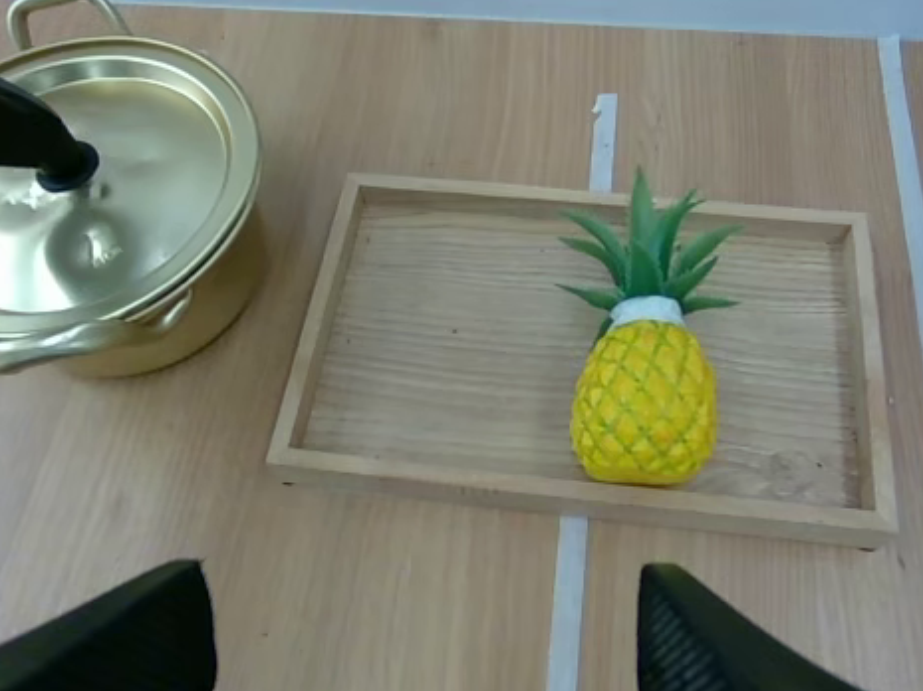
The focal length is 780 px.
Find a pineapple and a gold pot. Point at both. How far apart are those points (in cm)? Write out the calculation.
Pineapple: pixel (646, 404), depth ≈ 28.8 cm
Gold pot: pixel (106, 278), depth ≈ 31.6 cm
Gap across the image ≈ 22.3 cm
Depth gap = 31.6 - 28.8 = 2.8 cm
Straight-line distance = √(gap across the image² + depth gap²) = √(22.3² + 2.8²) = 22.5 cm
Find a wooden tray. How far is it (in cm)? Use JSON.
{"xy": [441, 344], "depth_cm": 36.7}
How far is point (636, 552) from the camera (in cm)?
32.8
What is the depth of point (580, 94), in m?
0.444
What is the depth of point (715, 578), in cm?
32.3
